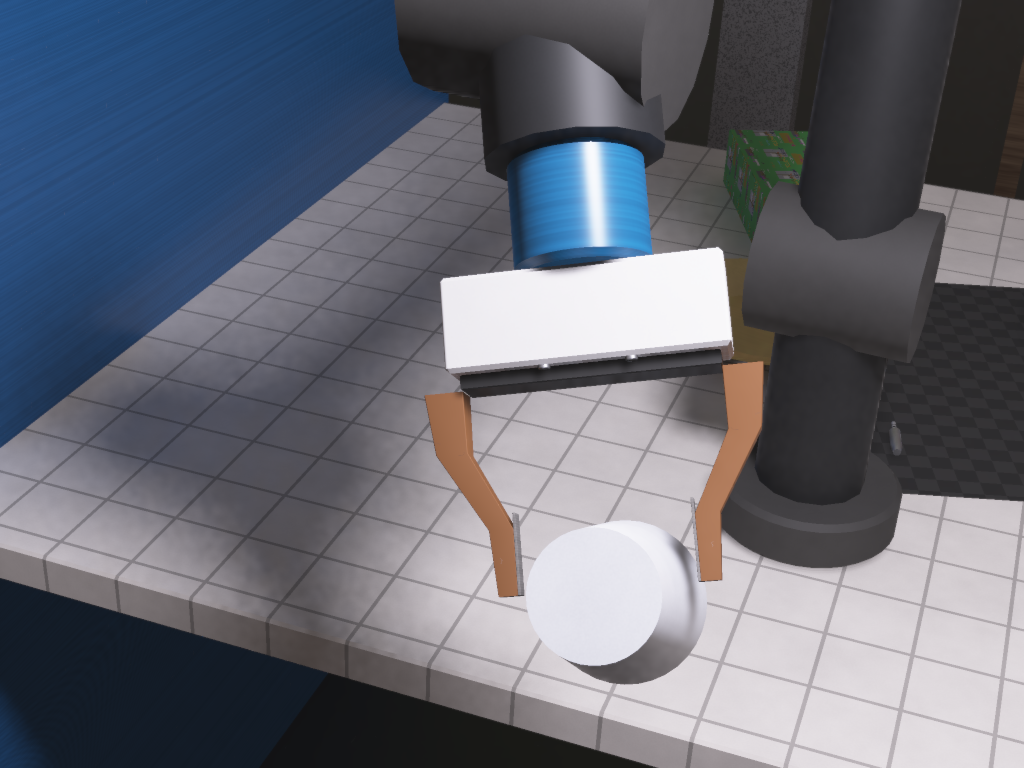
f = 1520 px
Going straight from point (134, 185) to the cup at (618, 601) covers 30 in.
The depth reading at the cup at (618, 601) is 21 in.
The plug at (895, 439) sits 44 in from the camera.
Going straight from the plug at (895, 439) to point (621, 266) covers 24 in.
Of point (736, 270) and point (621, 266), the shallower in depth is point (621, 266).
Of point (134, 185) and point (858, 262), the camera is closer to point (858, 262).
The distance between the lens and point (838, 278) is 36 in.
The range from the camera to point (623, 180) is 23 in.
